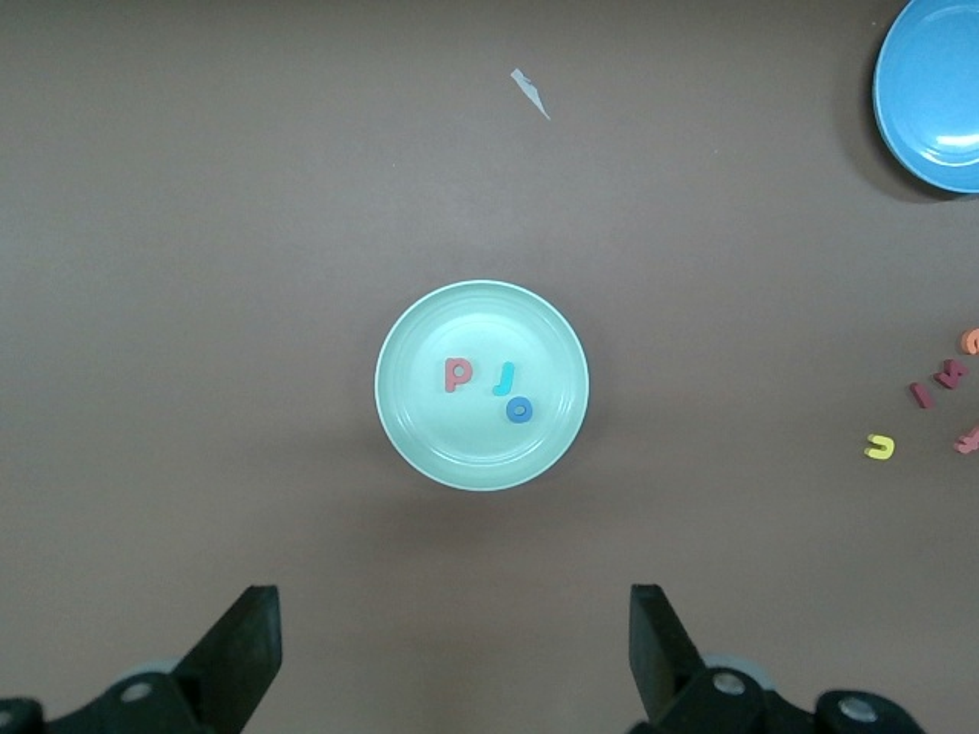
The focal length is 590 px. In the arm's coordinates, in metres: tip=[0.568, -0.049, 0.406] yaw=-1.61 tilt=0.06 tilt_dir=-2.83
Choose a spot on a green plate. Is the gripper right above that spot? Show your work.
Green plate: at (481, 381)
Where the gripper would land: (474, 377)
Gap right in the picture ≈ 0.006 m
Gap up in the picture ≈ -0.004 m
Picture right, in the arm's axes = (cos(yaw), sin(yaw)) = (cos(-1.61), sin(-1.61)) = (-0.039, -0.999)
Picture up, in the arm's axes = (-sin(yaw), cos(yaw)) = (0.999, -0.039)
Move = gap right · picture right + gap up · picture up = 0.006 · (-0.039, -0.999) + (-0.004) · (0.999, -0.039) = (-0.004, -0.006) m
Target = tip + move = (0.568, -0.049) + (-0.004, -0.006) = (0.564, -0.055) m
Distance to move = √((-0.004)² + (-0.006)²) = 0.007 m
Lined up (within 0.02 m)? 0.007 < 0.02, so yes
